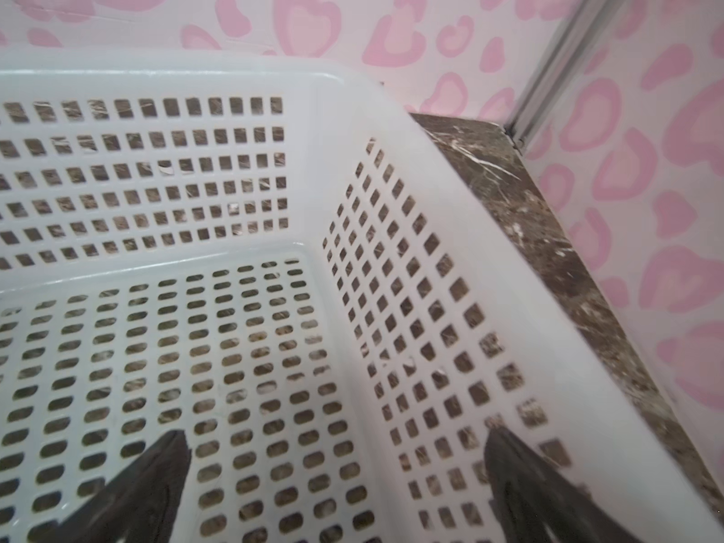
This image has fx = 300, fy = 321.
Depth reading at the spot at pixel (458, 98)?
409 mm
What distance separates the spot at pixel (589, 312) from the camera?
252 mm
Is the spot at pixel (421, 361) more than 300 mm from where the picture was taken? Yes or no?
No
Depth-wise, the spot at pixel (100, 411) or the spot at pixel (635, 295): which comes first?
The spot at pixel (100, 411)
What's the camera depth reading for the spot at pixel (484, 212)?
122 mm
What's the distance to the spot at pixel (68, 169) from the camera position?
143 mm
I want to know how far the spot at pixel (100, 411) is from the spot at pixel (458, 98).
460 mm
